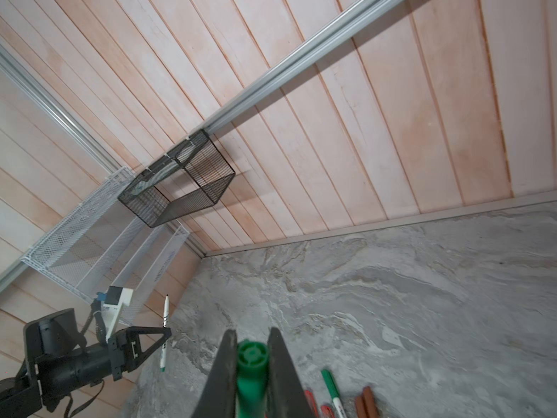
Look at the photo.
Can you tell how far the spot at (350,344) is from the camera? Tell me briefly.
Roughly 42.3 centimetres.
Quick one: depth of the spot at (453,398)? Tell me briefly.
About 32.3 centimetres from the camera.
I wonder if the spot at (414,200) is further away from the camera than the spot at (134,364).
yes
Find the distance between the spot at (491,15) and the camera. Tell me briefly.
Depth: 33.7 centimetres.
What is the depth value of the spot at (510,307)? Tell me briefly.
Depth: 35.6 centimetres.
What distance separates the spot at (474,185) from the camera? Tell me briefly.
About 48.3 centimetres.
